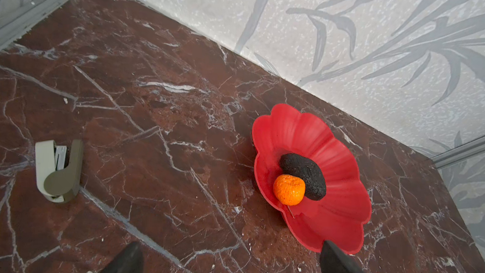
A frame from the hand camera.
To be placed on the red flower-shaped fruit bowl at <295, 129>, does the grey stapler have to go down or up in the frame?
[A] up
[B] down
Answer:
[A]
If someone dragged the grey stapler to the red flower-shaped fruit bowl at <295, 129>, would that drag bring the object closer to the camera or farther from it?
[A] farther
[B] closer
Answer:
[A]
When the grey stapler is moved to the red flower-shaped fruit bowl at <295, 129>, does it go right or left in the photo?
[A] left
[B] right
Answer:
[B]
